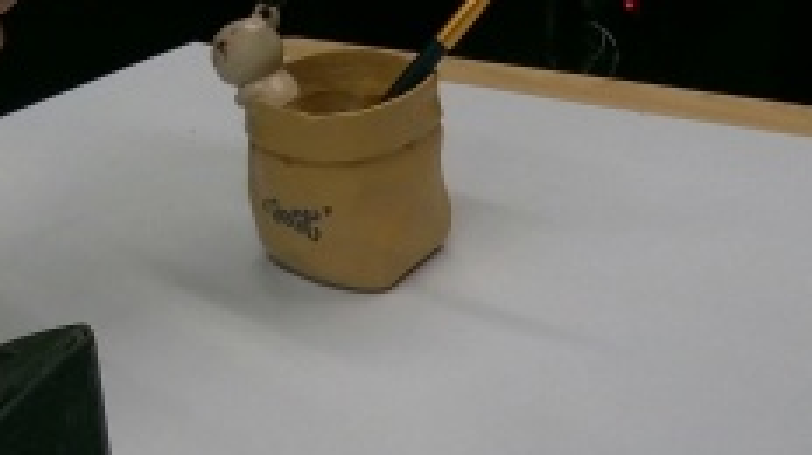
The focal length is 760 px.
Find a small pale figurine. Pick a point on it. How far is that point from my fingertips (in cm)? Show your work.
Where the fingertips would meet: at (464, 366), depth ≈ 11.2 cm
Small pale figurine: at (250, 40), depth ≈ 27.4 cm
Ahead = object depth − fingertip depth = 27.4 − 11.2 = 16.2 cm
Right of the fingertips ≈ -6.4 cm
Down from the fingertips ≈ -10.8 cm
Straight-line distance = √(ahead² + right² + down²) = √(16.2² + (-6.4)² + (-10.8)²) = 20.5 cm
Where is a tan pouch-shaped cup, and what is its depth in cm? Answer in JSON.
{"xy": [351, 208], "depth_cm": 28.5}
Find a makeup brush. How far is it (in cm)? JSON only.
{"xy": [470, 12], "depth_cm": 27.1}
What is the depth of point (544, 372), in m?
0.26
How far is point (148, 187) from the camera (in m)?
0.41
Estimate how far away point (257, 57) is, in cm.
27.6
